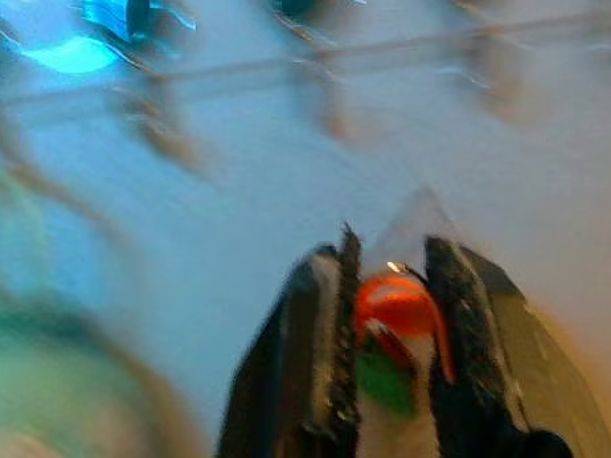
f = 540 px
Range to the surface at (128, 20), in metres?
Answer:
The surface at (128, 20) appears at a camera distance of 0.166 m.
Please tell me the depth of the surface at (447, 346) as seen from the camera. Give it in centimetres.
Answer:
The surface at (447, 346) appears at a camera distance of 8.6 cm.
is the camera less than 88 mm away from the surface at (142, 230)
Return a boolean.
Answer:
False
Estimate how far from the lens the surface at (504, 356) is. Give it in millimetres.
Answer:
The distance between the lens and the surface at (504, 356) is 77 mm.
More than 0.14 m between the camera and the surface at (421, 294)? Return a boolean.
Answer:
False
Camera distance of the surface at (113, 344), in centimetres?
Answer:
Measured from the camera, the surface at (113, 344) is 17.2 cm away.
